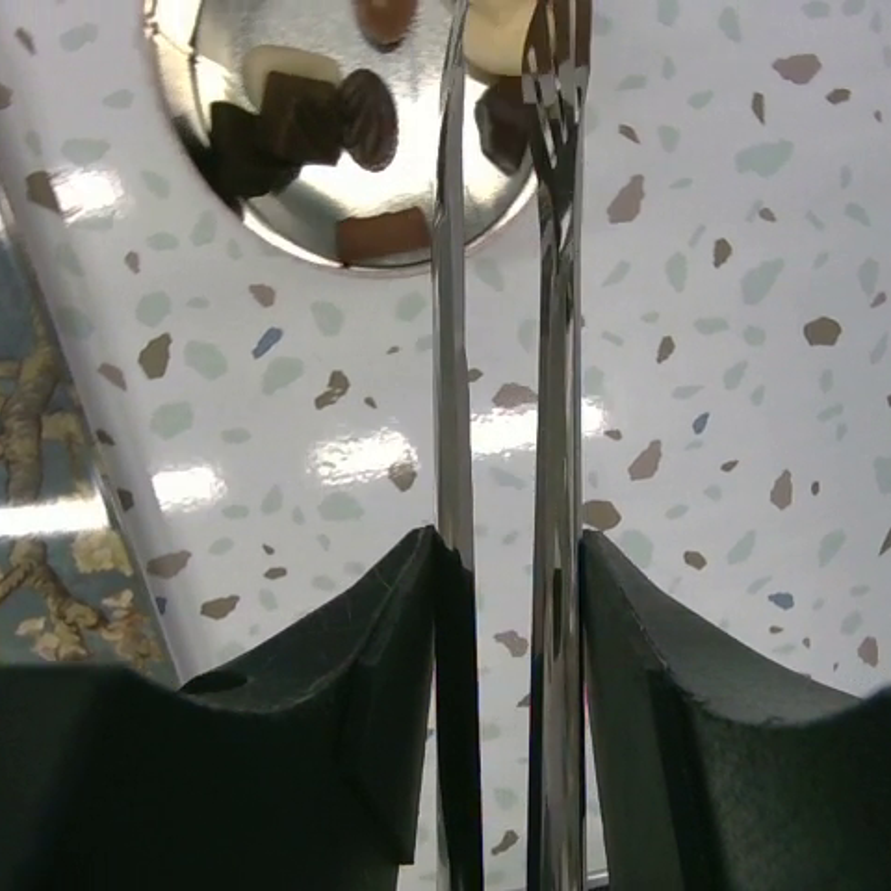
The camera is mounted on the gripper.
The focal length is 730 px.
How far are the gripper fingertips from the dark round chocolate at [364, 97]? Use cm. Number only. 19.5
